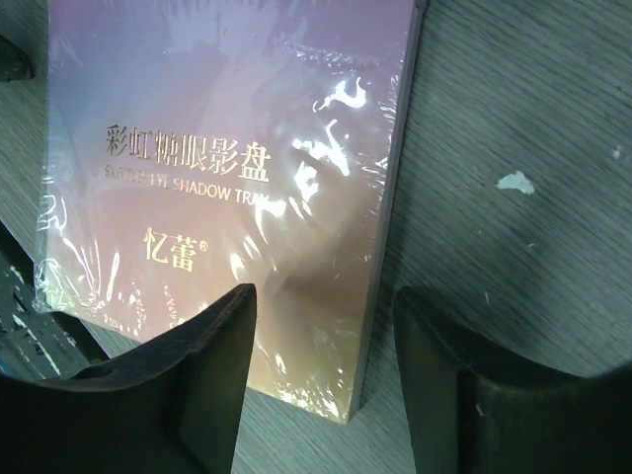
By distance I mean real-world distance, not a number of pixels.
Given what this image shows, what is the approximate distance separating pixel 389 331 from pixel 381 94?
0.268 feet

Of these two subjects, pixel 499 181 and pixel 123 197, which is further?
pixel 123 197

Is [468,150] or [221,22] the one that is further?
[221,22]

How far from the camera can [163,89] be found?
172 millimetres

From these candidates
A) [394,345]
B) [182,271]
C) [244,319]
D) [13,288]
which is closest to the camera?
[244,319]

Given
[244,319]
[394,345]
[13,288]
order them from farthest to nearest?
[13,288] → [394,345] → [244,319]

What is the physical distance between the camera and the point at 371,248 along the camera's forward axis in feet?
0.46

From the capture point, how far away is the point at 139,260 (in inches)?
7.47

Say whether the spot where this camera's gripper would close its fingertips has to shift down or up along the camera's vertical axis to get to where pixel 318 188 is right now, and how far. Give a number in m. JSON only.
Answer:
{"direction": "up", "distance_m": 0.036}

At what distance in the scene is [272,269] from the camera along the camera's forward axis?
0.518 ft

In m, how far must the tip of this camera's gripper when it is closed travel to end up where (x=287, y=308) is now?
0.02

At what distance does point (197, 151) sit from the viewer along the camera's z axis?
16.7 cm

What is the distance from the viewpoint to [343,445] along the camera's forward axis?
0.17m

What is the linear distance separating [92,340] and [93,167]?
0.10 meters

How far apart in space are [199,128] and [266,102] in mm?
31

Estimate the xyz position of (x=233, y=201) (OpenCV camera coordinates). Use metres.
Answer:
(-0.031, -0.013, 0.162)

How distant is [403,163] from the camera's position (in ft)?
0.47

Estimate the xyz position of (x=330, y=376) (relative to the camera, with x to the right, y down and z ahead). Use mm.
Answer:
(5, 50, 153)

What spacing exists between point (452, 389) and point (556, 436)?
29 mm

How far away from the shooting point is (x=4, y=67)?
0.724 feet

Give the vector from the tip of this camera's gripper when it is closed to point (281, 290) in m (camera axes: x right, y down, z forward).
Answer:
(-0.015, 0.000, 0.008)

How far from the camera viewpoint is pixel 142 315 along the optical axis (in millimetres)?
193

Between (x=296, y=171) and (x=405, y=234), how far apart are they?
0.04 metres

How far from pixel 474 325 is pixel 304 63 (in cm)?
10.4

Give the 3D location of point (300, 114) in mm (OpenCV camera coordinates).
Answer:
(-5, -42, 145)

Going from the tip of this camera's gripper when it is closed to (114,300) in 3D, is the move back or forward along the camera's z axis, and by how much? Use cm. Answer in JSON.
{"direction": "forward", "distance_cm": 5.1}

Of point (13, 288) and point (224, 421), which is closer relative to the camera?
point (224, 421)
